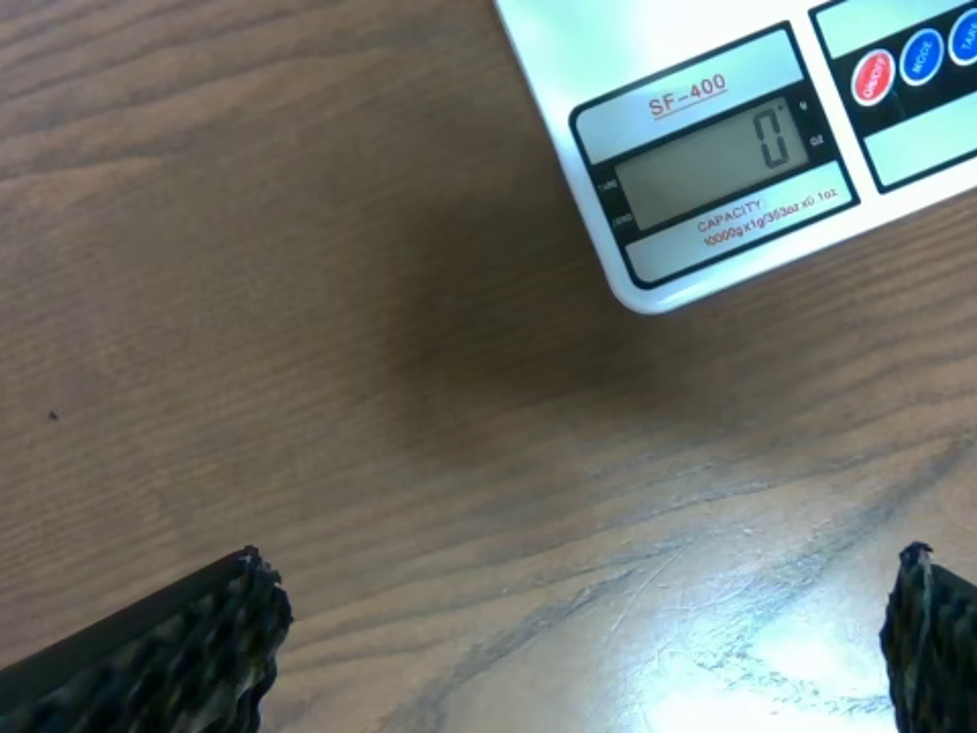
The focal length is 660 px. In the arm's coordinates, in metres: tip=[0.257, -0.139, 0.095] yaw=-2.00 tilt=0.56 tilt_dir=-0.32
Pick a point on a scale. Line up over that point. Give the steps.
Scale: at (768, 123)
Where the gripper would land: (609, 516)
Gap right in the picture ≈ 0.045 m
Gap up in the picture ≈ 0.112 m
Picture right, in the arm's axes = (cos(yaw), sin(yaw)) = (cos(-2.00), sin(-2.00)) = (-0.416, -0.909)
Picture up, in the arm's axes = (-sin(yaw), cos(yaw)) = (0.909, -0.416)
Move = gap right × picture right + gap up × picture up = 0.045 × (-0.416, -0.909) + 0.112 × (0.909, -0.416) = (0.083, -0.087) m
Target = tip + move = (0.257, -0.139) + (0.083, -0.087) = (0.340, -0.226) m
Distance to move = √(0.083² + (-0.087)²) = 0.120 m
Lined up before the move (within 0.02 m)? 0.120 ≥ 0.02, so no
